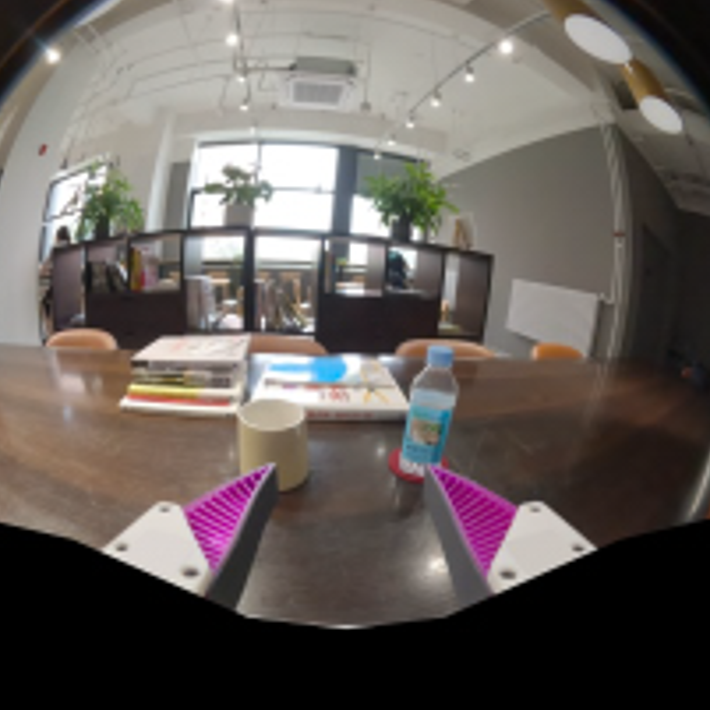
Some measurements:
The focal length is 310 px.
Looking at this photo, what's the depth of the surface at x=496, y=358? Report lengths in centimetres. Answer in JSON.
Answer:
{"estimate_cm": 100.4}
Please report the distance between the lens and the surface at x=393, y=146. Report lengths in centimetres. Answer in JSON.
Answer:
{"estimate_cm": 518.2}
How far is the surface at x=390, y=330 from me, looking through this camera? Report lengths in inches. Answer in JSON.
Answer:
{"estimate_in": 69.6}
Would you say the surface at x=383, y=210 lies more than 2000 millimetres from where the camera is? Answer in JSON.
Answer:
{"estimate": false}
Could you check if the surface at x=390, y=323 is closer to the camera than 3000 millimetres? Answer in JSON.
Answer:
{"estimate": true}
